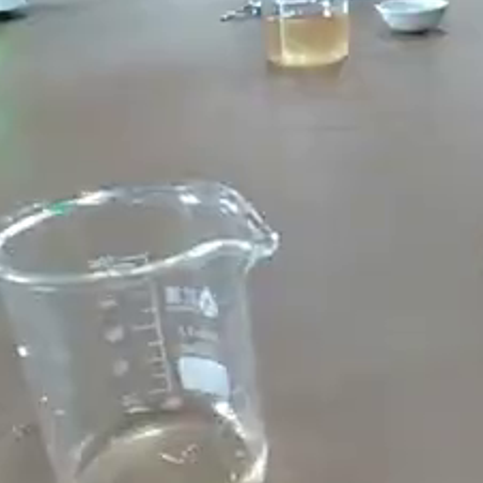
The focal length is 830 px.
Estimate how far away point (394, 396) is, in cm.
24.3
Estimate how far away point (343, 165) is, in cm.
44.1
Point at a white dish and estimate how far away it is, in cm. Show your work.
Location: (417, 13)
Edge pixels: (381, 14), (443, 14)
Apparent size = 443 - 381 = 62 px
Real size ≈ 5.7 cm
Distance = focal length × real size / apparent size = 830 × 5.7 / 62 = 76.3 cm
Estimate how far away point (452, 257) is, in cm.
32.6
